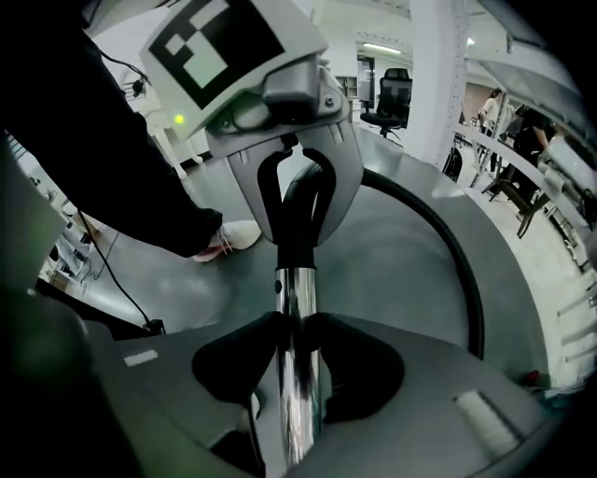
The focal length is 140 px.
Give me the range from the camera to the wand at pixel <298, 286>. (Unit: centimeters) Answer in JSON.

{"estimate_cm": 11}

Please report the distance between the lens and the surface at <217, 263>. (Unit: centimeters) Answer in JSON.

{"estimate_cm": 42}

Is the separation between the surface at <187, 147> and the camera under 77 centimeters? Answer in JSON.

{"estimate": false}

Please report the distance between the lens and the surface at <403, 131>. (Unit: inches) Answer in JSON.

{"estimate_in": 54}

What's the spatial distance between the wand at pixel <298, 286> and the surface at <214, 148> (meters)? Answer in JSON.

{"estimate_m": 0.13}

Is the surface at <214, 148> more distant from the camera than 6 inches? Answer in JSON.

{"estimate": false}

